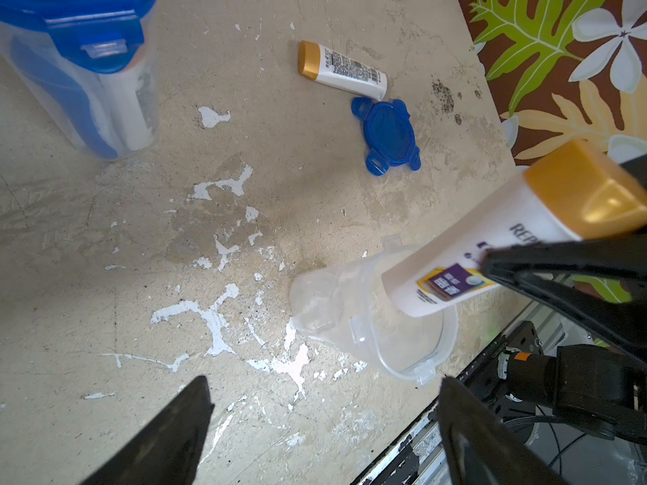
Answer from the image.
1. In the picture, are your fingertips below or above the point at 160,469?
Above.
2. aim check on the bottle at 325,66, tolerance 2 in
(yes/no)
No.
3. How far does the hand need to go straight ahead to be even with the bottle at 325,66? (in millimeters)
310 mm.
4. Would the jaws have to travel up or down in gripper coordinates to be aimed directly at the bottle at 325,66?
Up.
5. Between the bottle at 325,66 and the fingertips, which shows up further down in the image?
The fingertips.
